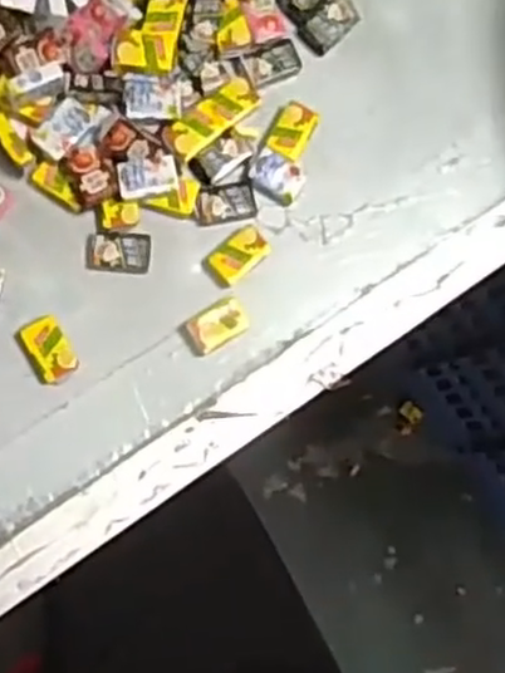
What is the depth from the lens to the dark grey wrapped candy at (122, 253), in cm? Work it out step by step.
Edges: (85, 251), (151, 254)
Physical size across the line of sight ~ 2.9 cm
Size in the image = sqrt((151 - 85)**2 + (254 - 251)**2) = 66 px
Focal length ~ 900 px
Distance from the camera = focal length * physical size / size in the image = 900 * 2.9 / 66 = 39.5 cm
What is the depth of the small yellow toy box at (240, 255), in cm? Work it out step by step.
Edges: (212, 275), (262, 233)
Physical size across the line of sight ~ 3.0 cm
Size in the image = sqrt((262 - 212)**2 + (275 - 233)**2) = 65 px
Distance from the camera = focal length * physical size / size in the image = 900 * 3.0 / 65 = 41.5 cm
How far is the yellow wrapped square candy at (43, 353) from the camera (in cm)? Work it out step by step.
Edges: (31, 320), (64, 379)
Physical size across the line of sight ~ 3.0 cm
Size in the image = sqrt((64 - 31)**2 + (379 - 320)**2) = 68 px
Distance from the camera = focal length * physical size / size in the image = 900 * 3.0 / 68 = 39.7 cm
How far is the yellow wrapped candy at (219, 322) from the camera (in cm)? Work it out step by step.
Edges: (189, 341), (243, 309)
Physical size across the line of sight ~ 2.9 cm
Size in the image = sqrt((243 - 189)**2 + (341 - 309)**2) = 63 px
Distance from the camera = focal length * physical size / size in the image = 900 * 2.9 / 63 = 41.4 cm
